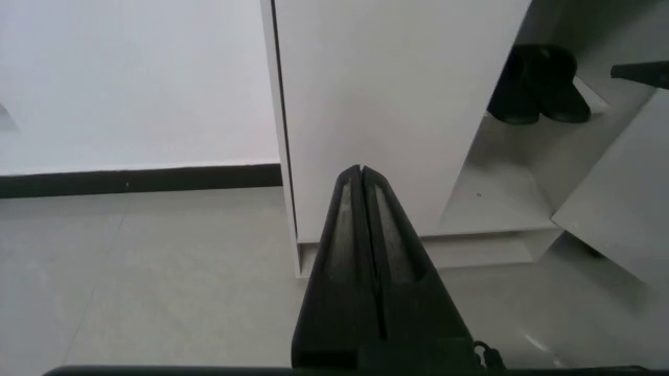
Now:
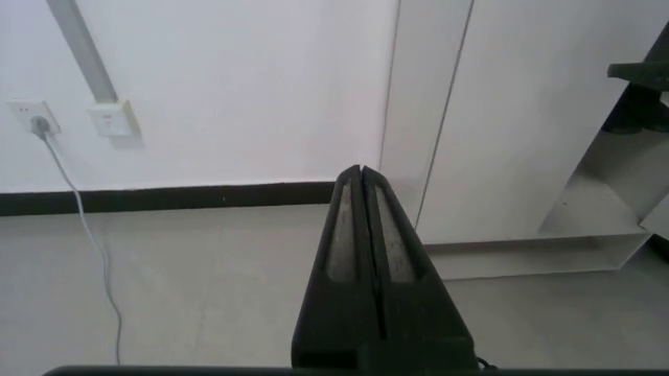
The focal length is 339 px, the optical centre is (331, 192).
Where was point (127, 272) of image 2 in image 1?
[7, 264]
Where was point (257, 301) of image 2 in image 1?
[141, 298]
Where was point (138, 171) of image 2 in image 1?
[19, 155]
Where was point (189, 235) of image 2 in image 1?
[83, 224]
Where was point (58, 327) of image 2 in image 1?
out of view
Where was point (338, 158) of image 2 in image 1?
[241, 140]
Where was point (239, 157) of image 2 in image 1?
[129, 139]
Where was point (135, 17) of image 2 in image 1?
out of view
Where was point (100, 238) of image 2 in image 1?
out of view
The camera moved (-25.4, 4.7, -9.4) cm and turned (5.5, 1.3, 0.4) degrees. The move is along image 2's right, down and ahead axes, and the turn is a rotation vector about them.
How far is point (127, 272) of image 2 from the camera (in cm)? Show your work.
In image 1: (7, 264)
Lens distortion: small
With the camera's turn undone = (7, 264) rotated by (-5.5, -1.3, -0.4) degrees = (-16, 303)
Parallax in x = -16 - 127 = -143 px
Pixels from centre = -16 - 331 = -347 px
Depth = (focal length · move right - pixels from centre · move ahead) / parallax = (339 · (-25.4) - (-347) · (-9.4)) / (-143) = (-8610.6 - 3261.8) / (-143) = -11872.4 / (-143) = 83.0 cm
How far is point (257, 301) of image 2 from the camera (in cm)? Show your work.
In image 1: (141, 298)
Lens distortion: small
With the camera's turn undone = (141, 298) rotated by (-5.5, -1.3, -0.4) degrees = (124, 338)
Parallax in x = 124 - 257 = -133 px
Pixels from centre = 124 - 331 = -207 px
Depth = (focal length · move right - pixels from centre · move ahead) / parallax = (339 · (-25.4) - (-207) · (-9.4)) / (-133) = (-8610.6 - 1945.8) / (-133) = -10556.4 / (-133) = 79.4 cm
